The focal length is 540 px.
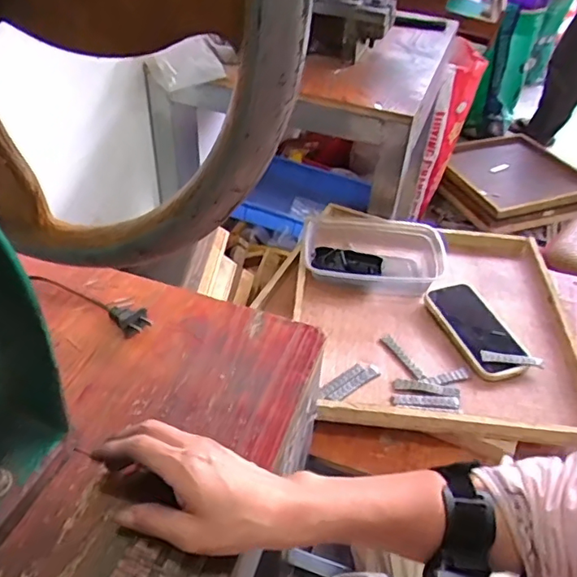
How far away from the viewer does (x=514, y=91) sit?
2100 millimetres

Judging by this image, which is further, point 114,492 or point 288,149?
point 288,149

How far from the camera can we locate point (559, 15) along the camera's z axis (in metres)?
2.16

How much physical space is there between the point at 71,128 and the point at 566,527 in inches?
34.16

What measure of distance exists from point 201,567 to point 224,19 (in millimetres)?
323

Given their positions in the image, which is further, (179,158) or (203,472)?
(179,158)

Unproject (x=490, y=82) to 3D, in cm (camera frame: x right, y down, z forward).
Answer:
(71.6, -73.1, 193.2)

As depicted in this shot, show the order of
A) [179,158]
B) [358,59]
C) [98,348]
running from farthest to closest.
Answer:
[179,158] → [358,59] → [98,348]

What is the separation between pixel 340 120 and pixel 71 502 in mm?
706

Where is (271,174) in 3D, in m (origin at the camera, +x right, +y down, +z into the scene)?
(-0.046, -0.304, 1.448)

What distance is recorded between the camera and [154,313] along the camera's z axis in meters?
0.53

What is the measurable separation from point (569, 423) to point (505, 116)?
5.990ft

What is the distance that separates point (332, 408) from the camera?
0.65m

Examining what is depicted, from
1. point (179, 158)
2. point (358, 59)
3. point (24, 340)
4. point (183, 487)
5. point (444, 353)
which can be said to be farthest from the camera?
point (179, 158)

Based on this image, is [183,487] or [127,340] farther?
[127,340]

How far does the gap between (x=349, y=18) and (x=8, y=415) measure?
2.766 feet

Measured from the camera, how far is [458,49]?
1.29m

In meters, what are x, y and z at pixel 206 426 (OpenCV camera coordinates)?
(-0.066, 0.111, 0.440)

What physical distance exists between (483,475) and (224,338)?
24.5 cm

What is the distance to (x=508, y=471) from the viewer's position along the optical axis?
400 mm

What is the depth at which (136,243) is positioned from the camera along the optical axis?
0.34 metres

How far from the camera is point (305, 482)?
1.226ft

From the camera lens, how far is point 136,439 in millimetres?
361
